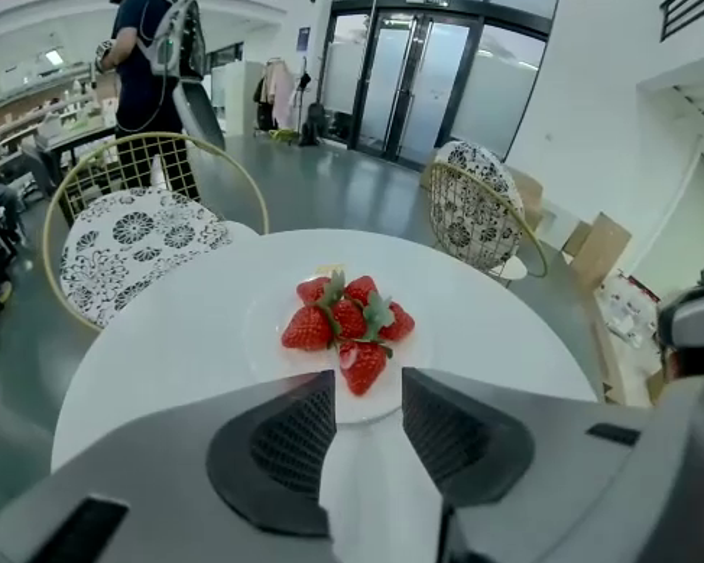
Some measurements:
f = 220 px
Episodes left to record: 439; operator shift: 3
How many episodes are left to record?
439 episodes
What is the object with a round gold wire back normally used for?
Sitting on
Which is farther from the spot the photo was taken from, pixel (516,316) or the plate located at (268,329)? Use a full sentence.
Of pixel (516,316) and the plate located at (268,329), the one sitting further away is pixel (516,316).
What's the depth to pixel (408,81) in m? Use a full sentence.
The depth at pixel (408,81) is 2.45m.
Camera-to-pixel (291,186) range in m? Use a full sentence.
The z-distance from the camera to pixel (291,186) is 2.25m.
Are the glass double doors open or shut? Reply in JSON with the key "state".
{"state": "shut"}
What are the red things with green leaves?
They are strawberries.
